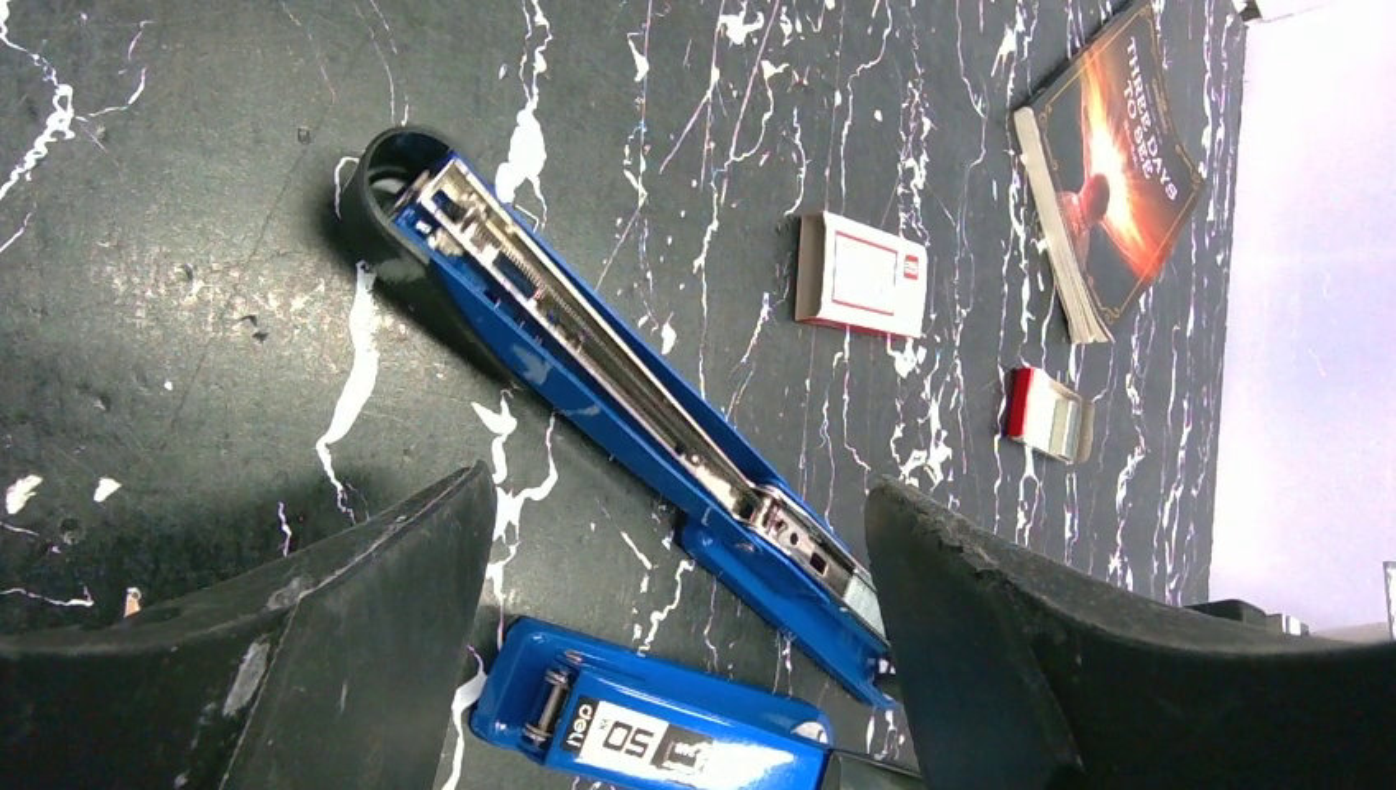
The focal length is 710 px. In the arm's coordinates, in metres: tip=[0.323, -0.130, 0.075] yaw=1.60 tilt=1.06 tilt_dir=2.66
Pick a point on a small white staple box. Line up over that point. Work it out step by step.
Small white staple box: pixel (860, 275)
Where the gripper would land: (529, 464)
Offset right in the picture ≈ 0.131 m
Offset up in the picture ≈ 0.064 m
Picture right, in the arm's axes = (cos(yaw), sin(yaw)) = (cos(1.60), sin(1.60)) = (-0.029, 1.000)
Picture up, in the arm's axes = (-sin(yaw), cos(yaw)) = (-1.000, -0.029)
Move = offset right × picture right + offset up × picture up = 0.131 × (-0.029, 1.000) + 0.064 × (-1.000, -0.029) = (-0.068, 0.129) m
Target = tip + move = (0.323, -0.130) + (-0.068, 0.129) = (0.255, -0.001) m
Distance to move = √((-0.068)² + 0.129²) = 0.146 m
Lined up before moving (within 0.02 m)? 0.146 ≥ 0.02, so no
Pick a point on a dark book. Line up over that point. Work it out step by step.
Dark book: pixel (1107, 163)
Where the gripper would land: (529, 464)
Offset right in the picture ≈ 0.380 m
Offset up in the picture ≈ 0.160 m
Picture right, in the arm's axes = (cos(yaw), sin(yaw)) = (cos(1.60), sin(1.60)) = (-0.029, 1.000)
Picture up, in the arm's axes = (-sin(yaw), cos(yaw)) = (-1.000, -0.029)
Move = offset right × picture right + offset up × picture up = 0.380 × (-0.029, 1.000) + 0.160 × (-1.000, -0.029) = (-0.171, 0.375) m
Target = tip + move = (0.323, -0.130) + (-0.171, 0.375) = (0.152, 0.245) m
Distance to move = √((-0.171)² + 0.375²) = 0.412 m
Lined up before moving (within 0.02 m)? 0.412 ≥ 0.02, so no
